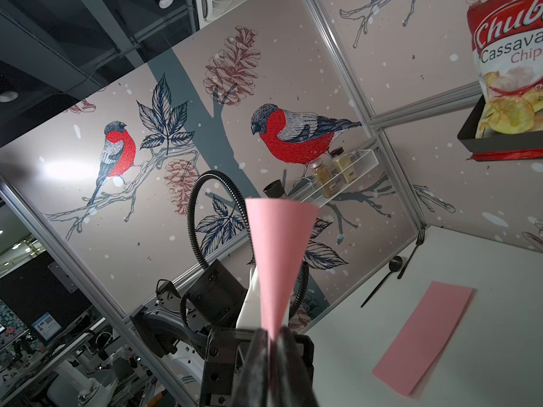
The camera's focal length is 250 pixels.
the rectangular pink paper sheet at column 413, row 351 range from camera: 58.0 cm
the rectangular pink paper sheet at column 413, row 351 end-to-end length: 29.9 cm
